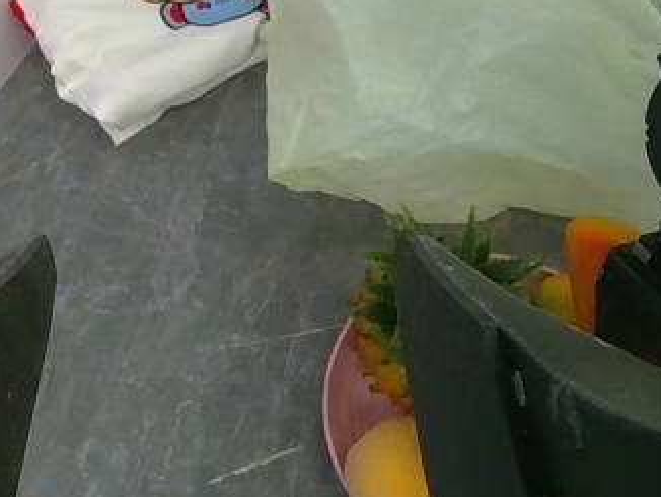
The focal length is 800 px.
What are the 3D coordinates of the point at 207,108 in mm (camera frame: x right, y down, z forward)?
(-105, -119, 662)

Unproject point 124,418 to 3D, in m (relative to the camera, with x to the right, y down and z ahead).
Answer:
(-0.149, 0.122, 0.576)

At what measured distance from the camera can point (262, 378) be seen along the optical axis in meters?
0.573

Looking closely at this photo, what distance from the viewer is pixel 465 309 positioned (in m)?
0.110

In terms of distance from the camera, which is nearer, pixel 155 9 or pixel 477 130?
pixel 477 130

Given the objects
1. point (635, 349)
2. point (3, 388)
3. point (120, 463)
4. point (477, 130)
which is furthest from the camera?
point (120, 463)

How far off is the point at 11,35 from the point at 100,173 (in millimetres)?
171

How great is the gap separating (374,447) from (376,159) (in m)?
0.165

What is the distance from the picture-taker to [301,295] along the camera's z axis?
23.27 inches

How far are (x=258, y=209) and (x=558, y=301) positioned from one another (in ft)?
0.779

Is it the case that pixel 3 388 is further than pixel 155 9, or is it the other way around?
pixel 155 9

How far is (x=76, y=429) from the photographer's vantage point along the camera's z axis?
22.78 inches

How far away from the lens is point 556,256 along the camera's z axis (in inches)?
22.59

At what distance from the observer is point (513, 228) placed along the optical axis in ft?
1.921

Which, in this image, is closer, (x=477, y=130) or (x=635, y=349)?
(x=635, y=349)

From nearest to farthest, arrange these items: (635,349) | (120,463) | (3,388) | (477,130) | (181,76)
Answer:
(3,388) → (635,349) → (477,130) → (120,463) → (181,76)

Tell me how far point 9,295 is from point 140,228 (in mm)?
526

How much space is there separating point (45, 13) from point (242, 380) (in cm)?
35.3

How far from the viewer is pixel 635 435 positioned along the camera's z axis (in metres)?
0.068

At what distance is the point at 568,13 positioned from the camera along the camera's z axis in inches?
18.13

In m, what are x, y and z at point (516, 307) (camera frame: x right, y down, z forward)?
(0.024, 0.008, 0.112)

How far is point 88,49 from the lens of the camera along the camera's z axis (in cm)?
63.5

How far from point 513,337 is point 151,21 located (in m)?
0.616
